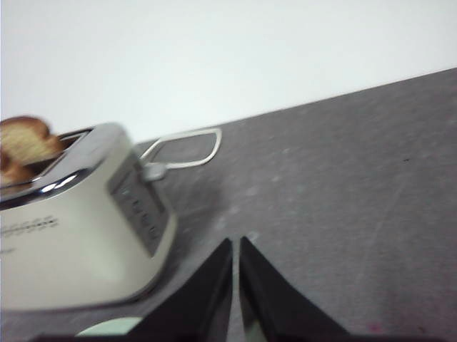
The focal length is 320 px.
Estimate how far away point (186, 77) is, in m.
0.720
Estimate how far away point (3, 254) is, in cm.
33.6
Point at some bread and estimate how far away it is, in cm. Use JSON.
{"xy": [27, 142], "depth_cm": 37.6}
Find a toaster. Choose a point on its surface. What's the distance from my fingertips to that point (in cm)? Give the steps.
Where the fingertips would meet: at (236, 247), depth: about 12.3 cm
Toaster: at (89, 227), depth: about 31.6 cm
Ahead = object depth - fingertip depth = 31.6 - 12.3 = 19.3 cm
Right of the fingertips: about -14.2 cm
Down from the fingertips: about 2.7 cm
Straight-line distance = sqrt(ahead^2 + right^2 + down^2) = sqrt(19.3^2 + (-14.2)^2 + 2.7^2) = 24.1 cm
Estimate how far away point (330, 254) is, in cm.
35.9
